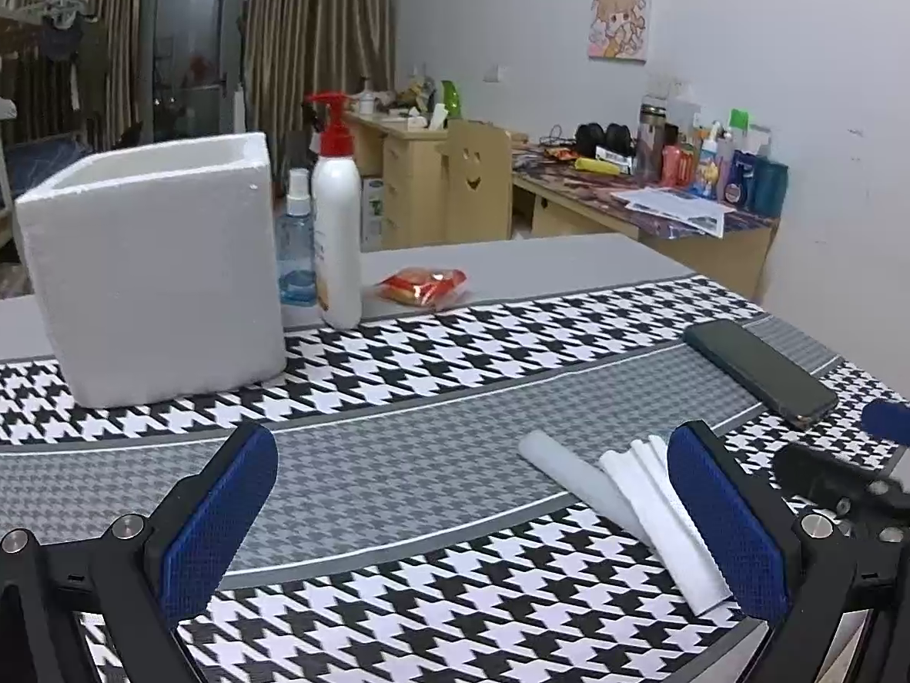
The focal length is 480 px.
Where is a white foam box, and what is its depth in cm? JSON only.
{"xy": [148, 249], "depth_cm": 24.0}
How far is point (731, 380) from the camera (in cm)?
37.1
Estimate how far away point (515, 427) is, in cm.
30.8
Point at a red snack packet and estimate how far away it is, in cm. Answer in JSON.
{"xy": [413, 287], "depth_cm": 45.1}
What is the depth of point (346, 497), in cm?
23.9
